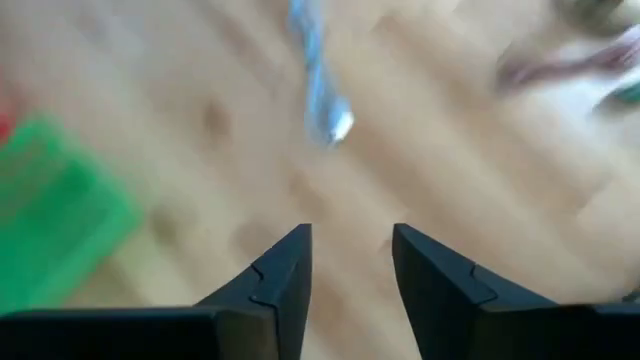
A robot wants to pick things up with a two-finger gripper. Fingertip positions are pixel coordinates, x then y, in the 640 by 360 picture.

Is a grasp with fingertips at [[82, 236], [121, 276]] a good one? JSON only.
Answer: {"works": true}

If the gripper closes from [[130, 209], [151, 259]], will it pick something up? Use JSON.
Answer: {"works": false, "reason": "misses"}

